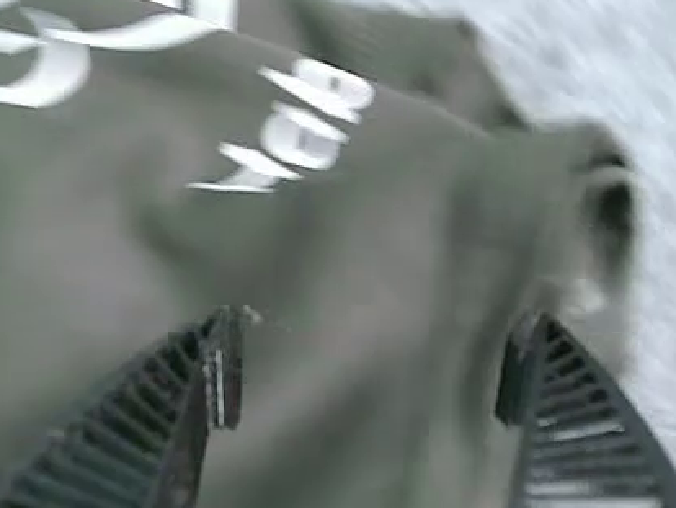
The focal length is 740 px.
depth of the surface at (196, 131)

Approximately 19.9cm.

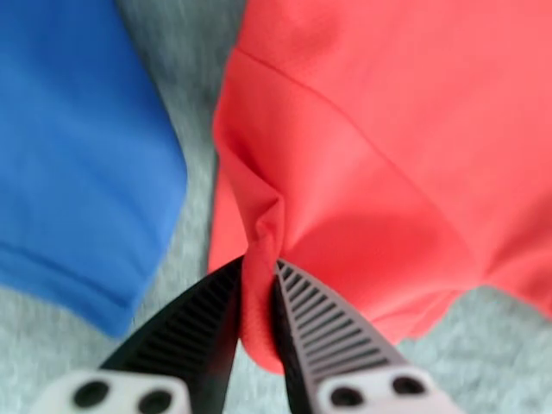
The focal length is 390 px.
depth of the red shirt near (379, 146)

Approximately 14.6cm.

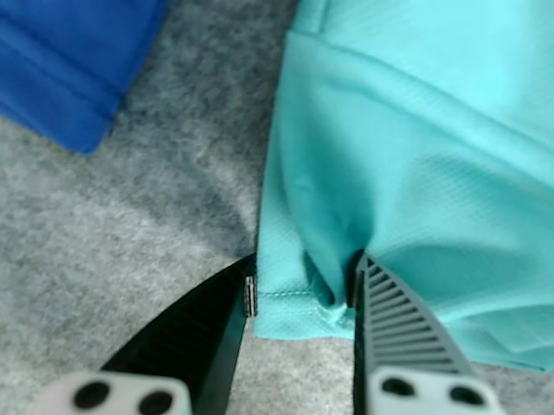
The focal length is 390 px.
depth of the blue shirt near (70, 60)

Approximately 9.4cm.

